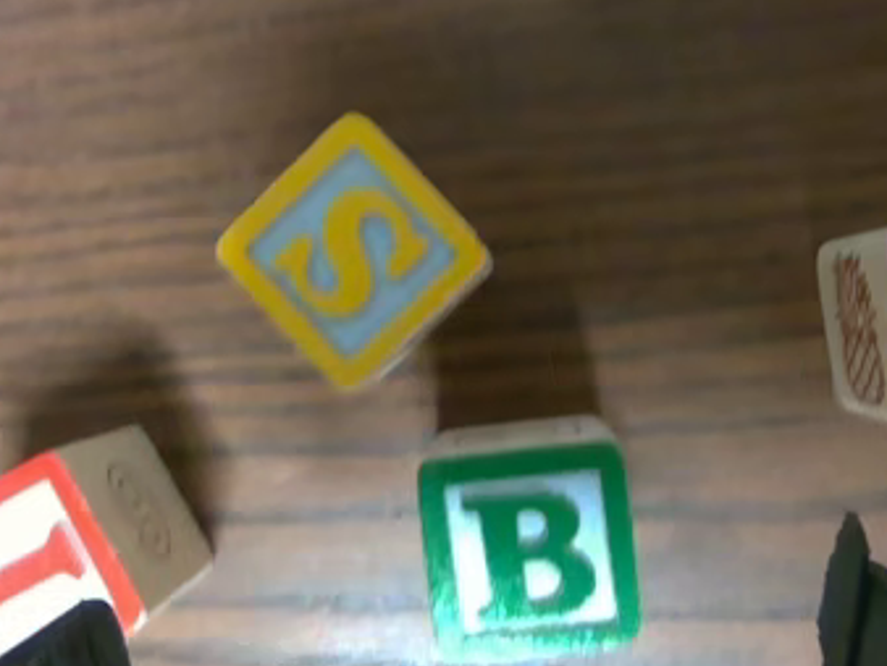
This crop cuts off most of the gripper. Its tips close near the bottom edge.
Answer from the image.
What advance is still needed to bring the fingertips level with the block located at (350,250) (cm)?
4.5cm
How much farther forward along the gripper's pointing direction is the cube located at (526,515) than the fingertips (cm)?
2.8cm
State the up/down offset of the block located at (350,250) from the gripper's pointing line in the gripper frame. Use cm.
up by 3.3cm
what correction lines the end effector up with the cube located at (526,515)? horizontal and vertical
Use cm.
right by 1.0cm, up by 0.0cm
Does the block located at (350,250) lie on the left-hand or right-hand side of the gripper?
left
